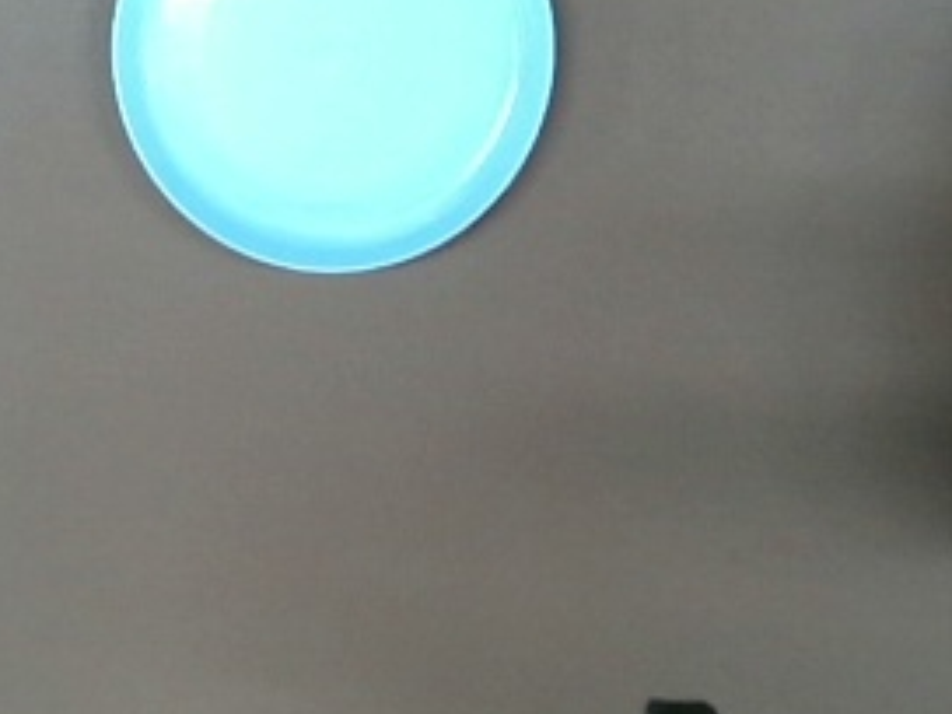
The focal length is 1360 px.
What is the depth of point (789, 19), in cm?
57.3
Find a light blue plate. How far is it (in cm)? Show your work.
Position in the image: (334, 22)
Edge pixels: (113, 49), (551, 49)
Size in the image = 551 - 113 = 438 px
Physical size ~ 18.4 cm
Depth = focal length * physical size / size in the image = 1360 * 18.4 / 438 = 57.1 cm
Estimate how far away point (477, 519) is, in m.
0.61
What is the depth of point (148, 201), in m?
0.60
